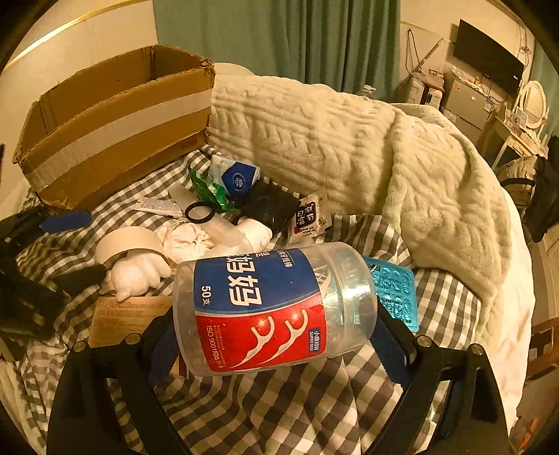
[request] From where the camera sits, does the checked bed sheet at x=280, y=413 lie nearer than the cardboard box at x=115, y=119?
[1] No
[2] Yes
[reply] 2
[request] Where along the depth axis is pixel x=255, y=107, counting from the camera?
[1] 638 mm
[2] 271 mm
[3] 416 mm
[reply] 2
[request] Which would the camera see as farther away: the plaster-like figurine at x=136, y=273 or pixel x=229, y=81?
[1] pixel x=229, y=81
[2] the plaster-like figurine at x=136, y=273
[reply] 1
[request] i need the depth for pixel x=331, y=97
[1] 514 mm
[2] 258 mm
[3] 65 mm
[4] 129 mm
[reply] 2
